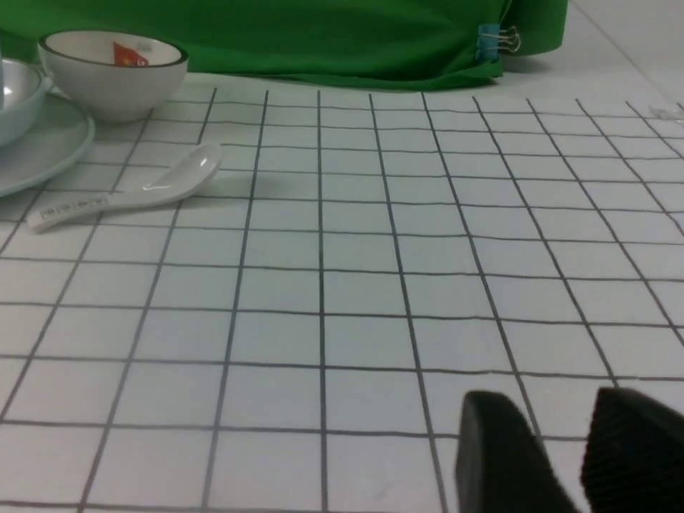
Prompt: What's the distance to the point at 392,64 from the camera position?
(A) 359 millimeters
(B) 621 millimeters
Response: (B)

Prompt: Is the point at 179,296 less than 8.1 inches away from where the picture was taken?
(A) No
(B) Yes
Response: (A)

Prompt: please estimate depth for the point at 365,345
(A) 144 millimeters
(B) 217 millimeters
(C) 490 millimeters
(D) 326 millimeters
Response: (D)

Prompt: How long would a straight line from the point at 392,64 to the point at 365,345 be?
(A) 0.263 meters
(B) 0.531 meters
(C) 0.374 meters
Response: (C)

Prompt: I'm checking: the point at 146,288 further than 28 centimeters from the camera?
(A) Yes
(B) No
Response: (A)

